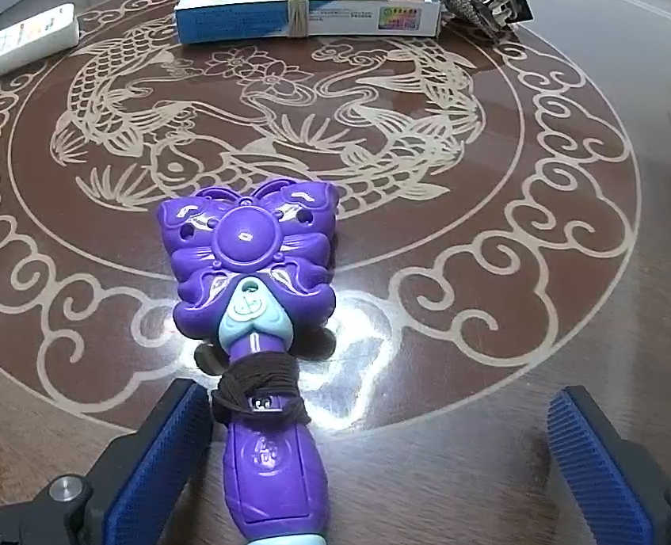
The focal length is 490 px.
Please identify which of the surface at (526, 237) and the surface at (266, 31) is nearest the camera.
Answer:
surface at (526, 237)
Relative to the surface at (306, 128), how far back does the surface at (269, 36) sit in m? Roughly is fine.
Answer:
0.05
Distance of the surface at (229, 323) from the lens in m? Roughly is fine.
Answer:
0.11
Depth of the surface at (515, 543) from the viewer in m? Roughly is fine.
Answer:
0.09
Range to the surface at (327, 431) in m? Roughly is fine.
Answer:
0.11
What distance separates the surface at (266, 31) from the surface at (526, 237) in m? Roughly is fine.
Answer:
0.16
